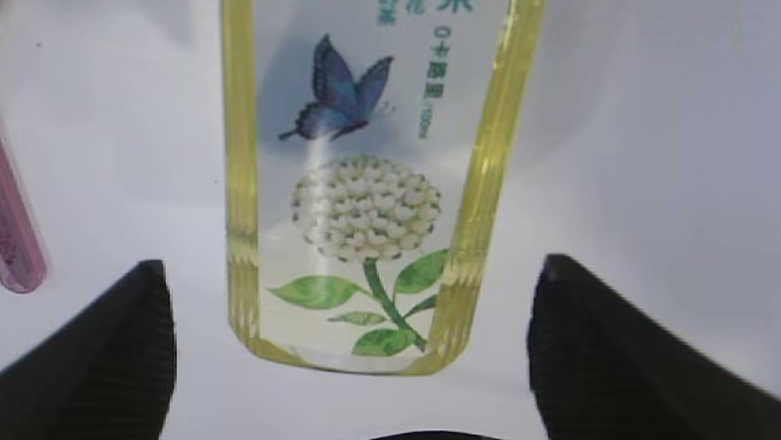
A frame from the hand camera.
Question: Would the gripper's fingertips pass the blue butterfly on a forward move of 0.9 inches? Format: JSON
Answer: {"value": true}

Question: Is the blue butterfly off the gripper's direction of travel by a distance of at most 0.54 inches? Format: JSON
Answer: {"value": false}

